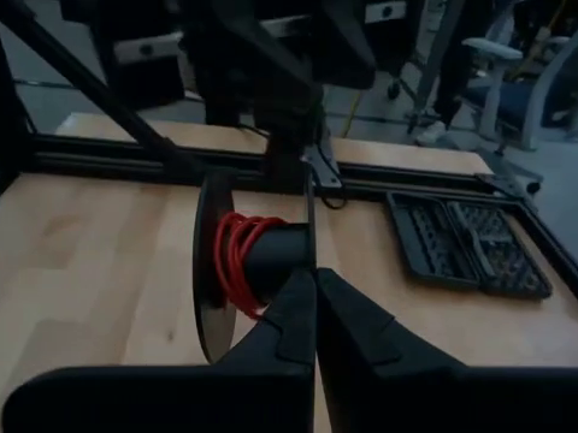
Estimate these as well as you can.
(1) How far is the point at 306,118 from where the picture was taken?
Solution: approximately 48.4cm
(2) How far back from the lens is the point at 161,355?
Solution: approximately 34.8cm
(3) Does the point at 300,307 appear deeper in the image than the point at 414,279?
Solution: no
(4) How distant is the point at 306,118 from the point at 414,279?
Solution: approximately 23.5cm
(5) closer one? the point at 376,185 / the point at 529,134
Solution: the point at 376,185
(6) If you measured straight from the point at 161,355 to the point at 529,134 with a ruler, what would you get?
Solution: approximately 188.9cm
